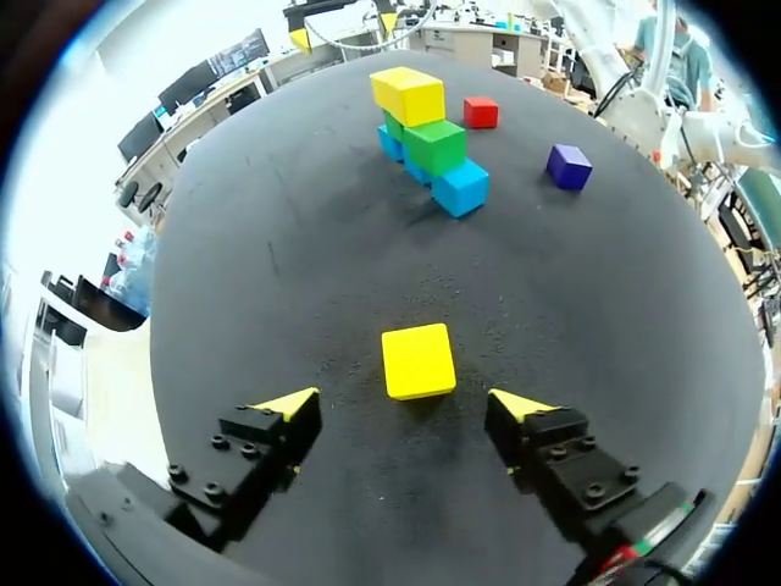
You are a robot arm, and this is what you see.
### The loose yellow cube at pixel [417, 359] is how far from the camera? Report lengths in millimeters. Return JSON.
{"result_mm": 113}

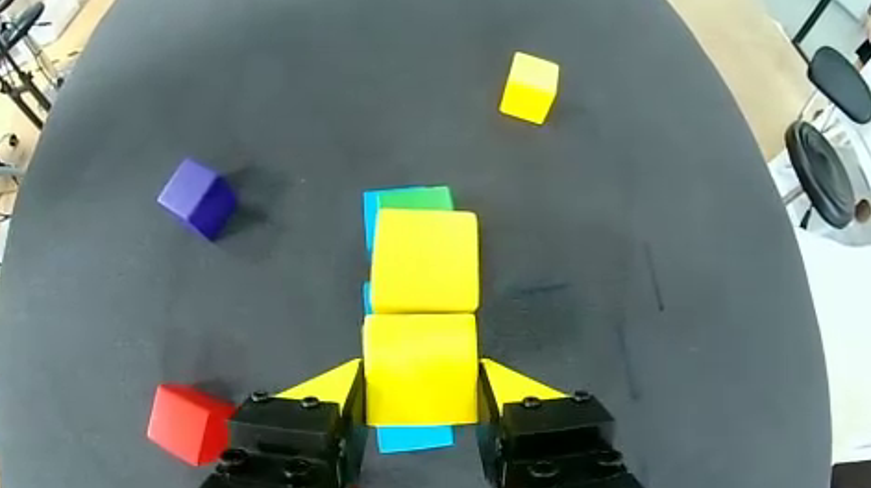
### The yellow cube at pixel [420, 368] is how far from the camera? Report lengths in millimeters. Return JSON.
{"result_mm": 90}

